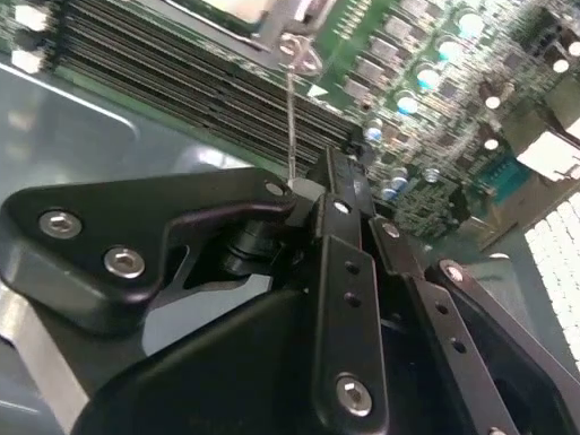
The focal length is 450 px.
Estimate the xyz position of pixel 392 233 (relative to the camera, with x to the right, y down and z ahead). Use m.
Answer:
(0.029, 0.004, 0.126)

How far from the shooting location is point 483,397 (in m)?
0.073

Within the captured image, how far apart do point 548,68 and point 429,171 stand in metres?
0.070

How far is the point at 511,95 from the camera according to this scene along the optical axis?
0.635 ft

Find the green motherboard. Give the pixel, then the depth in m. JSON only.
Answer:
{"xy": [456, 42], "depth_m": 0.173}

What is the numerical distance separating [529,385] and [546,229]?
0.118 m

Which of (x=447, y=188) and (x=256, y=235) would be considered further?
(x=447, y=188)

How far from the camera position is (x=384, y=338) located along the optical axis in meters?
0.089

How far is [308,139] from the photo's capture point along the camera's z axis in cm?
21.8

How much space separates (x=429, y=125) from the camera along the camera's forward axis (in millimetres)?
209

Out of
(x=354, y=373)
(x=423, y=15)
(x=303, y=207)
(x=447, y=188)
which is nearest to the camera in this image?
(x=354, y=373)

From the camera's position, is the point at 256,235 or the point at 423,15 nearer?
the point at 256,235

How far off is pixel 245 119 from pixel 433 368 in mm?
162

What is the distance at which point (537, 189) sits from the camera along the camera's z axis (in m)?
0.200

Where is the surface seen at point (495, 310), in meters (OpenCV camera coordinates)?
(0.050, 0.022, 0.107)

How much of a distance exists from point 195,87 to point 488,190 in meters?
0.155

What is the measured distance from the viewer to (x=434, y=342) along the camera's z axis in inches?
3.22

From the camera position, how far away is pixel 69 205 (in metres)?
0.076
